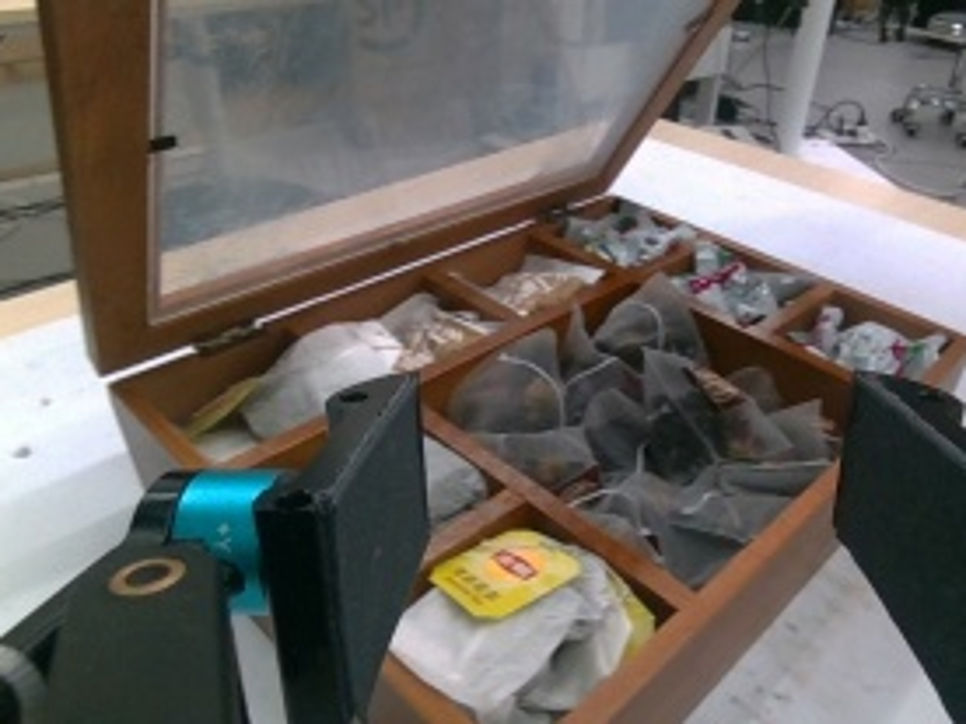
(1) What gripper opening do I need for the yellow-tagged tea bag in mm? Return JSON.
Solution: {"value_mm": 33}
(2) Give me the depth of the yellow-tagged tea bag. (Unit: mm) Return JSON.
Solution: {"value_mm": 192}
